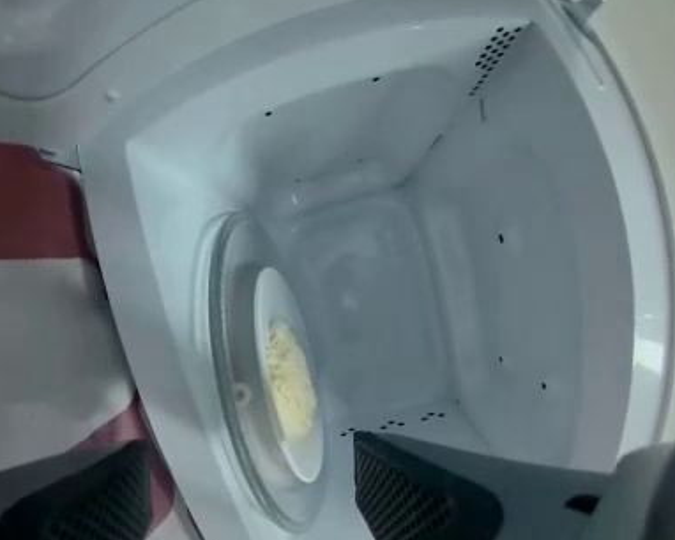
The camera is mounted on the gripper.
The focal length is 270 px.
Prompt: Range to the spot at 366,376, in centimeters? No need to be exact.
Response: Approx. 34 centimeters

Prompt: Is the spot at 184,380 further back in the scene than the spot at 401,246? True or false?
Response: False

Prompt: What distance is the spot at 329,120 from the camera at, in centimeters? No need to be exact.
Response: Approx. 18 centimeters

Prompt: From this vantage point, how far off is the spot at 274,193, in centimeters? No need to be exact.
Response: Approx. 26 centimeters

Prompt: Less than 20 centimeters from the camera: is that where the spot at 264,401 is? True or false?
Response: True

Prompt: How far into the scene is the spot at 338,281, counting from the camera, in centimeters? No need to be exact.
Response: Approx. 35 centimeters

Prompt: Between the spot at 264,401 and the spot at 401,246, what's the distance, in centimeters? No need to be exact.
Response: Approx. 27 centimeters

